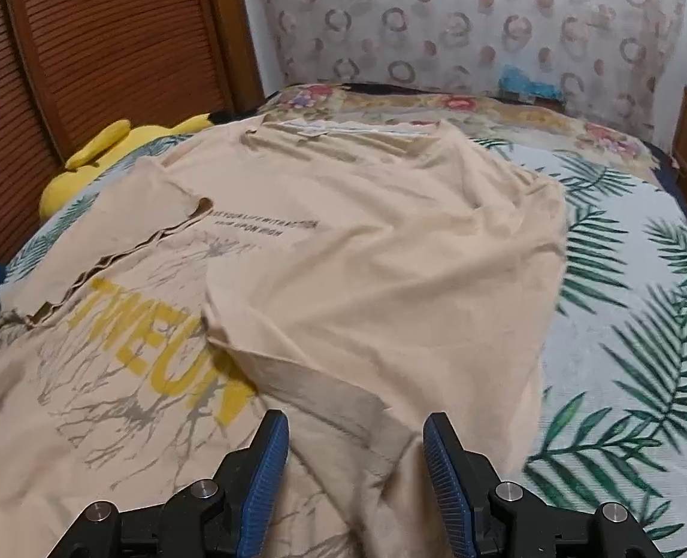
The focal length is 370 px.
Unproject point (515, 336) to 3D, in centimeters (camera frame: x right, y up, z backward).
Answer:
(7.5, -2.4, -14.8)

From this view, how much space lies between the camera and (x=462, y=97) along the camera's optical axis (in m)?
1.20

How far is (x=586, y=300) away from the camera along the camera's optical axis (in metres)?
0.17

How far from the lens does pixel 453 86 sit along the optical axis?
1.74m

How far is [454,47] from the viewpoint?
158.7 cm

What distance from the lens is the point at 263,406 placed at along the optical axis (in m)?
0.15

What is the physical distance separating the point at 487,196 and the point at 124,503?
0.27 meters

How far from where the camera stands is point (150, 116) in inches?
37.31

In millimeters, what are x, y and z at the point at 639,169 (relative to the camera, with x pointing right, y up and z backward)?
(881, 367, -816)

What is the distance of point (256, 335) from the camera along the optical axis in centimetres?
17.0

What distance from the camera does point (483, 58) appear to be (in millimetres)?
1565

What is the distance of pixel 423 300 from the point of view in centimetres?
17.4

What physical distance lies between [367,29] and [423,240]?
200.0 centimetres

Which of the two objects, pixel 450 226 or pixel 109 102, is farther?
pixel 109 102

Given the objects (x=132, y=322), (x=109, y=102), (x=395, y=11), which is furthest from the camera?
(x=395, y=11)

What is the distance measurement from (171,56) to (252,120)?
894mm

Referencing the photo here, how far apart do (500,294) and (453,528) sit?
4.72 inches

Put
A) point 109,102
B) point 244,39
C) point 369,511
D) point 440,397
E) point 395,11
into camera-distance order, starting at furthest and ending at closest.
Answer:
point 244,39 → point 395,11 → point 109,102 → point 440,397 → point 369,511

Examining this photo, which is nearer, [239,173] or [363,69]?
[239,173]

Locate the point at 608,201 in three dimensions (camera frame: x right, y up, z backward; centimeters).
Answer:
(20.4, 6.7, -22.9)

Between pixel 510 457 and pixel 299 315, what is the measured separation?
0.12 metres

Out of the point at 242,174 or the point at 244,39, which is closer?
the point at 242,174

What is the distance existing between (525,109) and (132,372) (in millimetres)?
1354
